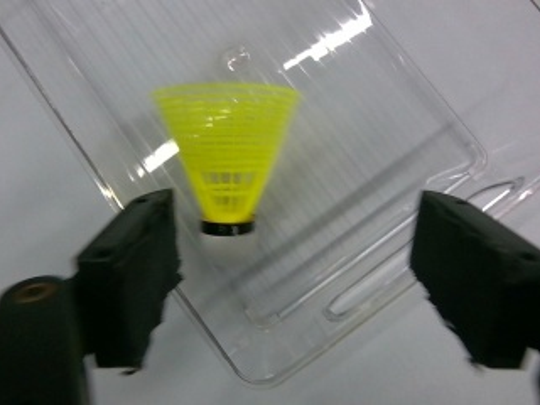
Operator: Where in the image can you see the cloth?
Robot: not in the image
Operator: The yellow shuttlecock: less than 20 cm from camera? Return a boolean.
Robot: true
